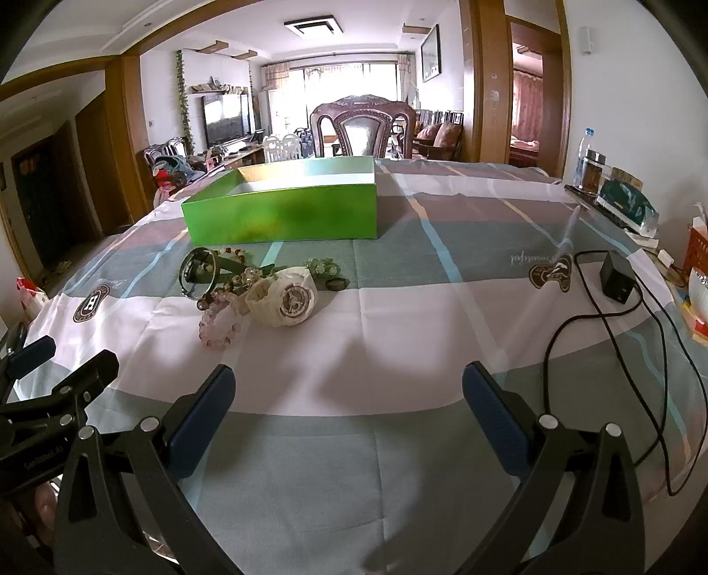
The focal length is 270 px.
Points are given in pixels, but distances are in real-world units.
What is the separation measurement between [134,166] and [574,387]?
366.0cm

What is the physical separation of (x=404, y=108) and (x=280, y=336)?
1098 millimetres

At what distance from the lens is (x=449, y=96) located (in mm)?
2617

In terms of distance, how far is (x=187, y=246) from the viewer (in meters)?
0.368

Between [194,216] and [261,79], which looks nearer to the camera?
[194,216]

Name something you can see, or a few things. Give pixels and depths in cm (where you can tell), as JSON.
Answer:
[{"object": "pink bead bracelet", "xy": [219, 327]}, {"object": "small dark ring", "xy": [337, 284]}, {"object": "black adapter", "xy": [616, 277]}, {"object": "cream-white watch", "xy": [286, 299], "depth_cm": 21.2}, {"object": "green bead bracelet", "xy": [323, 266]}]

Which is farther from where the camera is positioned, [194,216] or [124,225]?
[124,225]

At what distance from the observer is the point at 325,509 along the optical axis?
112 mm

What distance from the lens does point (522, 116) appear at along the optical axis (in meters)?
3.431

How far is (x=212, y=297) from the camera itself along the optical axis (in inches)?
9.67

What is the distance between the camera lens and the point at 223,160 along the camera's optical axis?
347.8cm

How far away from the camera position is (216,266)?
0.265 m

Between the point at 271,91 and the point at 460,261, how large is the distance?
6.381 metres

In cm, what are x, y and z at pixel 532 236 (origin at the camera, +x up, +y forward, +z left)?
(7.8, 34.5, -27.9)

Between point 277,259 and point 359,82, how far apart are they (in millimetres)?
6041

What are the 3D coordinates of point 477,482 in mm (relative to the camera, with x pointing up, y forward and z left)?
(-113, 115, -74)

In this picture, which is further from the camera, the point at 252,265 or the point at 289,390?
the point at 252,265

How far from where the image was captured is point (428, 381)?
178 millimetres
